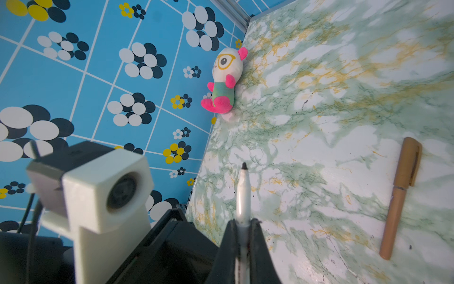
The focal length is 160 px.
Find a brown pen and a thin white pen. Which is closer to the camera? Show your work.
Brown pen: at (412, 147), depth ≈ 18.8 cm
Thin white pen: at (243, 188), depth ≈ 9.0 cm
Comparison: 9.0 < 18.8
Closer to the camera: thin white pen
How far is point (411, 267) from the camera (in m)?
0.174
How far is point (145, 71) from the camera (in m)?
0.477
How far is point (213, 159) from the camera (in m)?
0.520
